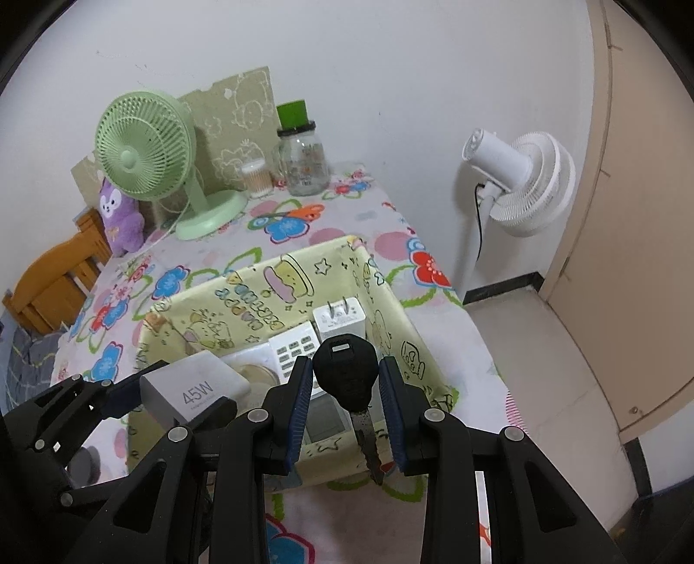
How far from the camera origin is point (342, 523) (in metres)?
0.147

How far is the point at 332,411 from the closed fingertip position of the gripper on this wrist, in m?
0.073

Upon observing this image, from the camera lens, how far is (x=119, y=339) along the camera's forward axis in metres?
0.305

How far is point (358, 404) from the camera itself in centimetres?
11.8

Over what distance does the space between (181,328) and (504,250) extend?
1.112 meters

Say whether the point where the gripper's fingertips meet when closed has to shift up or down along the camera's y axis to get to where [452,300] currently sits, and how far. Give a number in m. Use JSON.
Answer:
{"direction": "up", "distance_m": 0.033}

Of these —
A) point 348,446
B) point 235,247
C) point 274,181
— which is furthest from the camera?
point 274,181

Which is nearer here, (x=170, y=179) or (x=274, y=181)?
(x=170, y=179)

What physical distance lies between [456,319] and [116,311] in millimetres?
534

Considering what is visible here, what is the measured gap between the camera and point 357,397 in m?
0.117

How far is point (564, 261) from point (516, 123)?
669 mm

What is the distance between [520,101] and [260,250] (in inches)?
31.54

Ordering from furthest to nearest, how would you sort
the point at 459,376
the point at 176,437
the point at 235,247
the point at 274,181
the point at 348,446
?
the point at 274,181 > the point at 235,247 > the point at 459,376 > the point at 348,446 > the point at 176,437

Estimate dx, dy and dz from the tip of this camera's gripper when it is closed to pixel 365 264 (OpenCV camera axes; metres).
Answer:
(0.014, -0.059, 0.058)

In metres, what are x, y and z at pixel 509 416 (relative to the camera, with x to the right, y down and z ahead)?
(0.140, 0.102, 0.180)

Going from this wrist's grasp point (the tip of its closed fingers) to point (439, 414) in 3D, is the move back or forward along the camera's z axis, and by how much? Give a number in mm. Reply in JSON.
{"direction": "back", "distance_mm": 53}

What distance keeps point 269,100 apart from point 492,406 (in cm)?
64.4

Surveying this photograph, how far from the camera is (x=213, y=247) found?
1.379 feet

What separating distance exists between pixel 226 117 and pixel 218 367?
559mm

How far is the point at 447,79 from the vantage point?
0.449 metres

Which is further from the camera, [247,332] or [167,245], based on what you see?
[167,245]

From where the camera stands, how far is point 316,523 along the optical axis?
14.8cm

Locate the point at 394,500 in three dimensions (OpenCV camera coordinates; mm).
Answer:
(37, 152, 155)

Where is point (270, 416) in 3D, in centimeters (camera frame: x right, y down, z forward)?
(-2.4, 3.8, 7.6)

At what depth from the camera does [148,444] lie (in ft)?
0.396

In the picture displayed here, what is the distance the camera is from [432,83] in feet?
1.506

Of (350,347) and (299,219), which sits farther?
(299,219)
